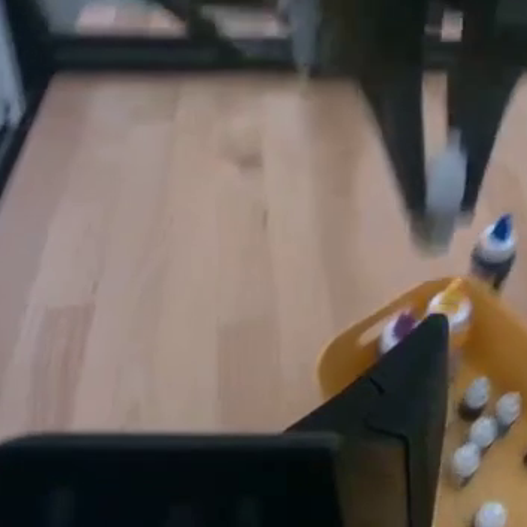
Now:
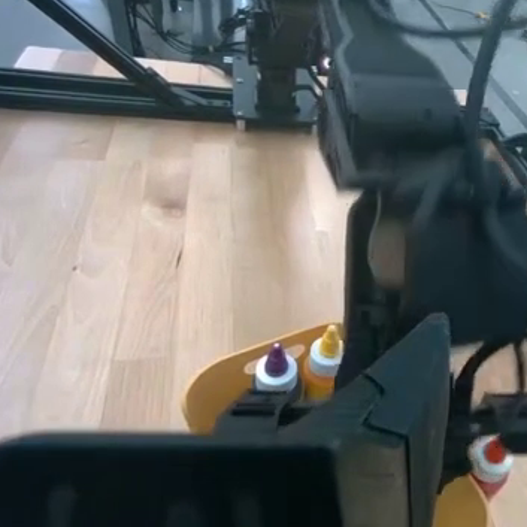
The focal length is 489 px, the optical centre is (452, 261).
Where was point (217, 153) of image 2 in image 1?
[283, 106]
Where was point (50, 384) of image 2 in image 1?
[164, 350]
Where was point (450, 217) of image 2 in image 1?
moved
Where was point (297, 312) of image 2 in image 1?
[391, 267]
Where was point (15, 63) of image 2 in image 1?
[76, 25]
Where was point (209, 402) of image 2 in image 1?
[329, 365]
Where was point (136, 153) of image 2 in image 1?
[205, 110]
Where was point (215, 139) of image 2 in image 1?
[279, 93]
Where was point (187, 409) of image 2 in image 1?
[311, 374]
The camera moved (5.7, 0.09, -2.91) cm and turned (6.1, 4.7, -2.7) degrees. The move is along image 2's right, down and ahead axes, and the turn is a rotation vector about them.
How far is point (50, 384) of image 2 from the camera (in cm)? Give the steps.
In image 1: (164, 350)
Lens distortion: too large to triangulate
Estimated depth ≈ 38.2 cm
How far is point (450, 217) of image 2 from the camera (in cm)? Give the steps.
In image 1: it moved, so can't triangulate
Estimated depth ≈ 19.2 cm
